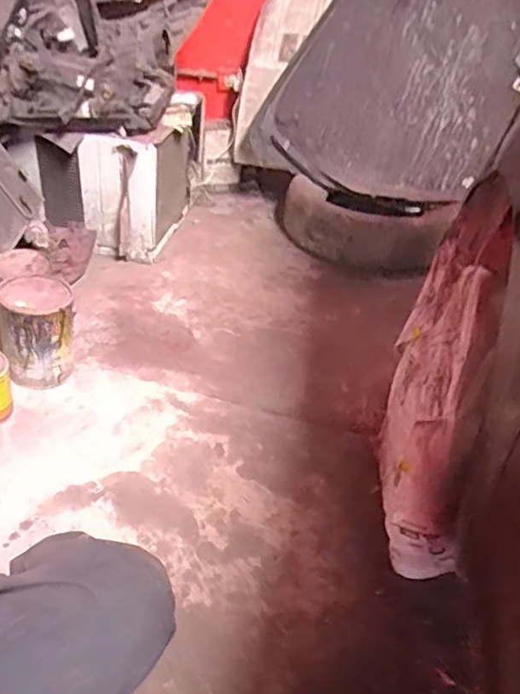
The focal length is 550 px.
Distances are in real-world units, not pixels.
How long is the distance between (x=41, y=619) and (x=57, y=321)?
0.829 m

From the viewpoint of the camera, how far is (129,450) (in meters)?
1.123

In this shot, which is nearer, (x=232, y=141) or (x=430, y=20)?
(x=430, y=20)

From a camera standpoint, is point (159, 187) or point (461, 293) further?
point (159, 187)

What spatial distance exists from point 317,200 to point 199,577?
46.65 inches

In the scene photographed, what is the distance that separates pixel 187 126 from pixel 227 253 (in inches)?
13.90

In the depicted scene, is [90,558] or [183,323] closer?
[90,558]

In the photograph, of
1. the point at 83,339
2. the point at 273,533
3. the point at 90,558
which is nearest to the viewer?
the point at 90,558

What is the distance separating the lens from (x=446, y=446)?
883 mm

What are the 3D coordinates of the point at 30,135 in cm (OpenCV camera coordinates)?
(-57.3, -50.8, 144.0)

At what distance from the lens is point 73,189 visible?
157.5cm

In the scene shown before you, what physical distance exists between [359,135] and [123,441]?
1.178 m

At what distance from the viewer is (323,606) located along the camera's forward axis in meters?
0.957

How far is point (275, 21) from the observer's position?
5.482 ft

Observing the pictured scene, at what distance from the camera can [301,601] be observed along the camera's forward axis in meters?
0.952

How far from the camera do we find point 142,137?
149.2 centimetres

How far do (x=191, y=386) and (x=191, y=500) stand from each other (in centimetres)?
37.0

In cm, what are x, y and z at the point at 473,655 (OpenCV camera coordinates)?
(37.4, 53.7, 93.6)

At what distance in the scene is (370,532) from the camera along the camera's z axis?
3.645 feet

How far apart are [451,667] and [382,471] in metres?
0.403

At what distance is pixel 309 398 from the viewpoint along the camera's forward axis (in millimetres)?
1421

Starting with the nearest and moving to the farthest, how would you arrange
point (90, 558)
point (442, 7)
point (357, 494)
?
point (90, 558) < point (357, 494) < point (442, 7)

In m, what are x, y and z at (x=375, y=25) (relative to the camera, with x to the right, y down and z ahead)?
(0.268, -0.774, 1.668)
